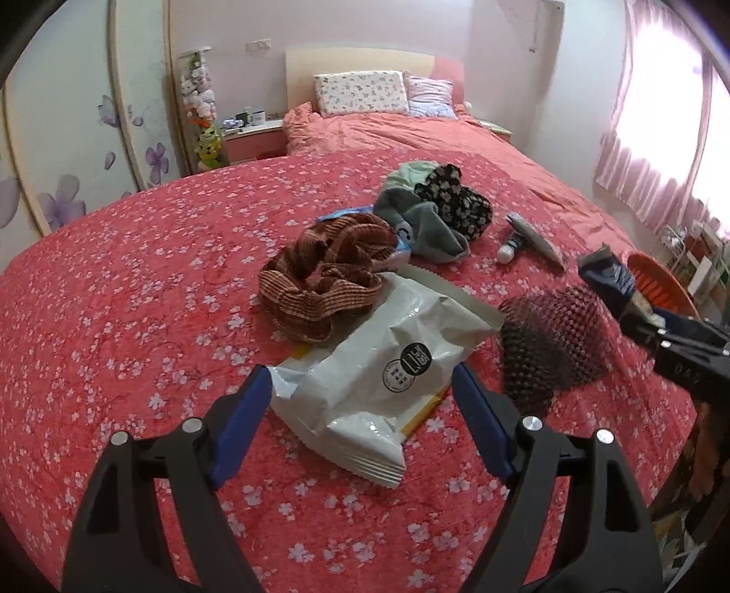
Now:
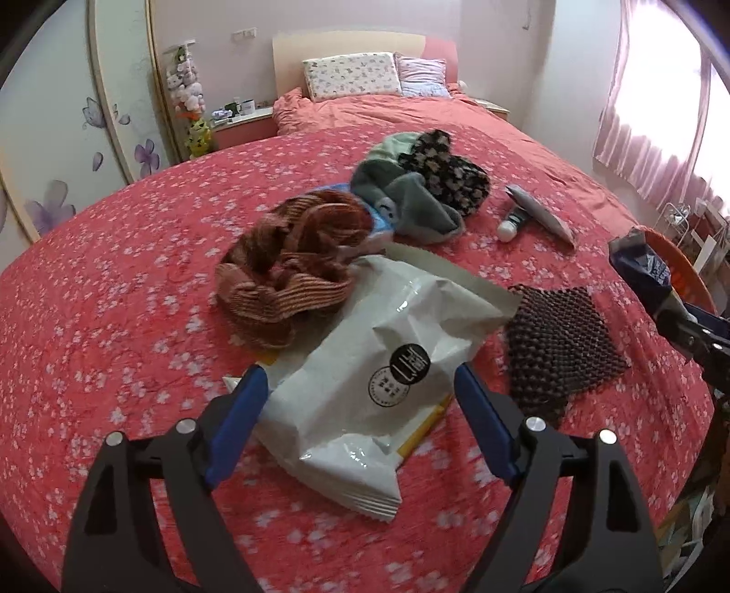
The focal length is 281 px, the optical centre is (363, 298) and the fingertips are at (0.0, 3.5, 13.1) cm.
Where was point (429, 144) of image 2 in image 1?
[443, 177]
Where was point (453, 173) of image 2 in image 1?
[462, 203]
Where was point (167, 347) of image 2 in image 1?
[209, 340]
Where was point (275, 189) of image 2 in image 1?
[302, 207]
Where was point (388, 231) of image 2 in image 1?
[406, 251]
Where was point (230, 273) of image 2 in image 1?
[276, 279]
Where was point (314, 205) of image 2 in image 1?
[350, 224]
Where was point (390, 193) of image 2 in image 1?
[408, 218]
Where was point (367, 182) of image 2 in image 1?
[388, 207]
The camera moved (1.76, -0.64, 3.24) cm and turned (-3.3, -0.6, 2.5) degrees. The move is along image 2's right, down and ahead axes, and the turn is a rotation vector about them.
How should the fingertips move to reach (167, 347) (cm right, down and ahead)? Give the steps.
In image 1: (209, 340)
Lens distortion: too large to triangulate
Depth by eye ≈ 13.8 cm
Right of the camera ≈ -11.9 cm
Down from the camera ≈ 2.9 cm
From the fingertips = (right, down, depth) − fingertips = (-11.9, 2.9, 13.8) − (0.0, 3.5, 13.1) = (-11.9, -0.6, 0.7) cm
Is that point where the fingertips would close? no
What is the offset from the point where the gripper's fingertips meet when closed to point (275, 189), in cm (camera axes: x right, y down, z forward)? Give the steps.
In image 1: (302, 207)
Lens distortion: too large to triangulate
Depth by eye ≈ 24.5 cm
Right of the camera ≈ -8.4 cm
Down from the camera ≈ -10.4 cm
From the fingertips = (right, down, depth) − fingertips = (-8.4, -10.4, 24.5) − (0.0, 3.5, 13.1) = (-8.4, -13.9, 11.4) cm
Is that point where the fingertips would close? no
